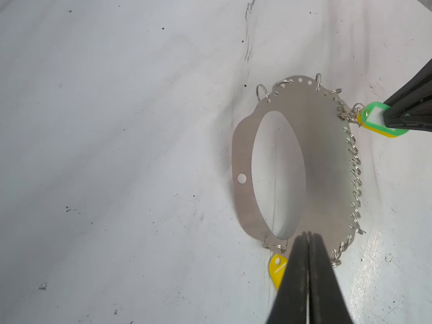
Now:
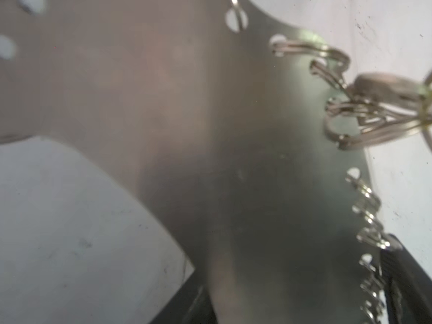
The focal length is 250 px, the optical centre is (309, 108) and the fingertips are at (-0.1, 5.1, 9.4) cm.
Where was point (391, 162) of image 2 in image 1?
[390, 177]
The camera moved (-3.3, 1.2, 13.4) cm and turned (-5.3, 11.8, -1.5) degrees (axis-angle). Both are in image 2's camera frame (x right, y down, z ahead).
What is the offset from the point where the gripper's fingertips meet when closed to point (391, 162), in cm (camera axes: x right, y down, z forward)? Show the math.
In image 1: (390, 177)
Lens distortion: small
Without the rotation = (390, 177) rotated by (5.3, -11.8, 1.5) degrees = (333, 152)
Shift in x = 333 - 391 = -58 px
Pixels from centre = 333 - 309 = 24 px
Depth = (focal length * move right - pixels from centre * move ahead) / shift = (250 * (-3.3) - 24 * 13.4) / (-58) = (-825 - 321.6) / (-58) = -1146.6 / (-58) = 19.8 cm
Right of the camera: about 6.5 cm
Down from the camera: about 4.0 cm
From the fingertips = (right, down, depth) - fingertips = (6.5, 4.0, 19.8) - (-0.1, 5.1, 9.4) = (6.6, -1.1, 10.4) cm
Would the fingertips close on that exact spot? no
